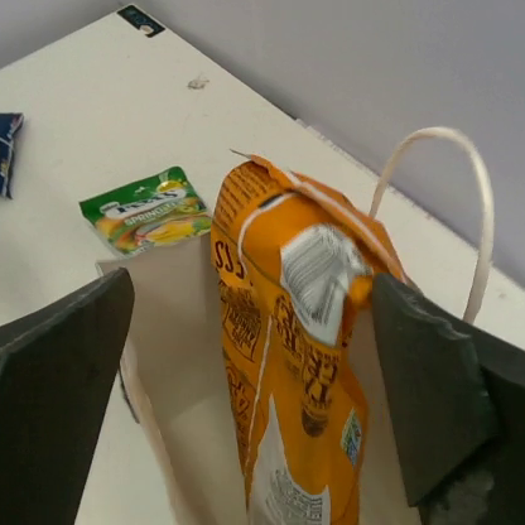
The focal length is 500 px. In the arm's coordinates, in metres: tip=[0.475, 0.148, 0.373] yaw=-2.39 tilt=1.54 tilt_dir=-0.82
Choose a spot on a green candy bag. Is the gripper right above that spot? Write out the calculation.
Green candy bag: at (158, 210)
Going straight down, the gripper lands at: (282, 495)
Offset right in the picture: about -0.141 m
Offset up in the picture: about 0.291 m
Picture right, in the arm's axes = (cos(yaw), sin(yaw)) = (cos(-2.39), sin(-2.39)) = (-0.731, -0.683)
Picture up, in the arm's axes = (-sin(yaw), cos(yaw)) = (0.683, -0.731)
Move = offset right * picture right + offset up * picture up = -0.141 * (-0.731, -0.683) + 0.291 * (0.683, -0.731) = (0.302, -0.116) m
Target = tip + move = (0.475, 0.148) + (0.302, -0.116) = (0.777, 0.032) m
Length of the move = sqrt(0.302^2 + (-0.116)^2) = 0.324 m
Lined up (within 0.02 m)? 0.324 >= 0.02, so no
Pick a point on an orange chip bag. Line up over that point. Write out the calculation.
Orange chip bag: at (298, 254)
Going straight down, the gripper lands at: (282, 495)
Offset right in the picture: about 0.016 m
Offset up in the picture: about 0.018 m
Picture right, in the arm's axes = (cos(yaw), sin(yaw)) = (cos(-2.39), sin(-2.39)) = (-0.731, -0.683)
Picture up, in the arm's axes = (-sin(yaw), cos(yaw)) = (0.683, -0.731)
Move = offset right * picture right + offset up * picture up = 0.016 * (-0.731, -0.683) + 0.018 * (0.683, -0.731) = (0.001, -0.024) m
Target = tip + move = (0.475, 0.148) + (0.001, -0.024) = (0.476, 0.124) m
Length of the move = sqrt(0.001^2 + (-0.024)^2) = 0.024 m
Lined up before moving (within 0.02 m)? 0.024 >= 0.02, so no
